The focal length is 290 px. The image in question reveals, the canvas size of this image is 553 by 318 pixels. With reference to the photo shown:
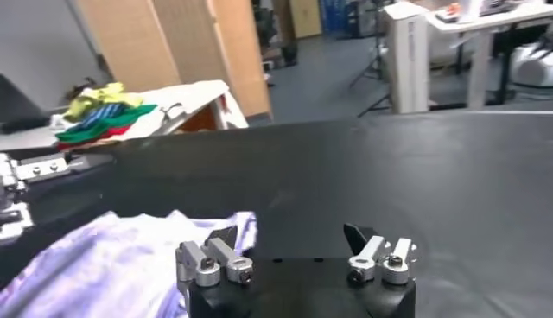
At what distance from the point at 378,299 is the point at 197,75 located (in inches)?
97.93

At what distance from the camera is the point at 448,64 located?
120.98 inches

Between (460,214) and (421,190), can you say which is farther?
(421,190)

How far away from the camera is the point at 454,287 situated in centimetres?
24.9

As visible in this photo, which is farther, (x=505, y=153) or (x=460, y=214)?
(x=505, y=153)

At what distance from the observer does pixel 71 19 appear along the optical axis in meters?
3.618

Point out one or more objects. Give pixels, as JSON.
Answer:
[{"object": "shirt", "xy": [112, 263]}]

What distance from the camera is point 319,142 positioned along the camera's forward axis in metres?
0.538

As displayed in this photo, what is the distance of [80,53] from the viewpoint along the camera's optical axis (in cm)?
372.2

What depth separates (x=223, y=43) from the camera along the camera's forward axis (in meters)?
2.183

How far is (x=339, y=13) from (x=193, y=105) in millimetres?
7070

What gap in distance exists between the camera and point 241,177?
1.625 ft

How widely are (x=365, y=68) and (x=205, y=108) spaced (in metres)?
2.974

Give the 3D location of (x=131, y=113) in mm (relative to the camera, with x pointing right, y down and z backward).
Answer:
(-501, -172, -969)

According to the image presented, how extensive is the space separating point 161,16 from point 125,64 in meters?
0.474

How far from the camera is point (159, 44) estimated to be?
90.49 inches

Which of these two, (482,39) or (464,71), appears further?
(464,71)

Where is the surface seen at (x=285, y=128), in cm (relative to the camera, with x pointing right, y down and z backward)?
(1.6, -7.8, -62.9)
